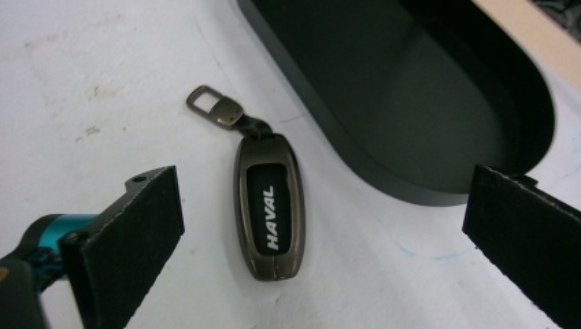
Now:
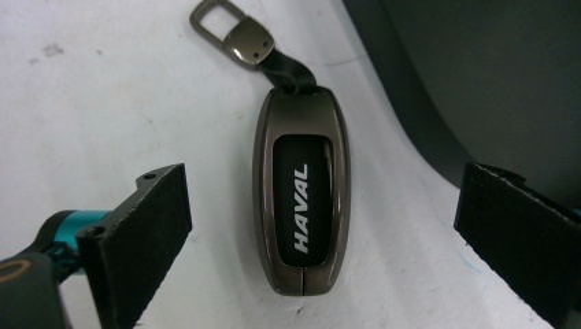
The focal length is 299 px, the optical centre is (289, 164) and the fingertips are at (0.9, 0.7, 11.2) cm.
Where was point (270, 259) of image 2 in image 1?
[249, 253]
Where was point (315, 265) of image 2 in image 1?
[283, 253]
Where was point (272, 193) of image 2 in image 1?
[247, 206]
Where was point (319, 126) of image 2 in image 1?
[277, 157]
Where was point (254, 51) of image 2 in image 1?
[230, 116]
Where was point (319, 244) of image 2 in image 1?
[285, 240]
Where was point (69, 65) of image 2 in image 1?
[102, 138]
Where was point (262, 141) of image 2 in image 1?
[238, 171]
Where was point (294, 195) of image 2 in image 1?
[264, 208]
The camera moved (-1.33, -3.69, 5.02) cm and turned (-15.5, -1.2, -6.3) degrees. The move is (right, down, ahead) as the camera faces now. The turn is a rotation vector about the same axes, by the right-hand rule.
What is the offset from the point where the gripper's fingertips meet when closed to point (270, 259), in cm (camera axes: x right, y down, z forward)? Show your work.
In image 1: (249, 253)
Lens distortion: small
Without the rotation = (249, 253) rotated by (15.5, 1.2, 6.3) degrees = (252, 165)
Disparity in y = 165 - 259 = -94 px
Pixels from centre = 165 - 164 = 1 px
Depth = (focal length · move down - pixels from centre · move ahead) / disparity = (299 · (-3.69) - 1 · 5.02) / (-94) = (-1103.31 - 5.02) / (-94) = -1108.33 / (-94) = 11.8 cm
Right of the camera = (x - centre x) · depth / focal length = (270 - 289) · 11.8 / 299 = -0.7 cm
Down from the camera = (y - centre y) · depth / focal length = (259 - 164) · 11.8 / 299 = 3.7 cm
Offset = (right, down, depth) - fingertips = (-0.7, 3.7, 11.8) - (0.9, 0.7, 11.2) = (-1.6, 3.0, 0.6) cm
If I closed now, would that point be between the fingertips? no
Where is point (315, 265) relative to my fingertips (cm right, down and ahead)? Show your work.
In image 1: (283, 253)
Lens distortion: small
Without the rotation = (283, 253) rotated by (15.5, 1.2, 6.3) degrees = (284, 169)
Disparity in y = 169 - 265 = -96 px
Pixels from centre = 169 - 164 = 5 px
Depth = (focal length · move down - pixels from centre · move ahead) / disparity = (299 · (-3.69) - 5 · 5.02) / (-96) = (-1103.31 - 25.1) / (-96) = -1128.41 / (-96) = 11.8 cm
Right of the camera = (x - centre x) · depth / focal length = (315 - 289) · 11.8 / 299 = 1.0 cm
Down from the camera = (y - centre y) · depth / focal length = (265 - 164) · 11.8 / 299 = 4.0 cm
Offset = (right, down, depth) - fingertips = (1.0, 4.0, 11.8) - (0.9, 0.7, 11.2) = (0.1, 3.3, 0.6) cm
If I closed now, would that point be between the fingertips? no
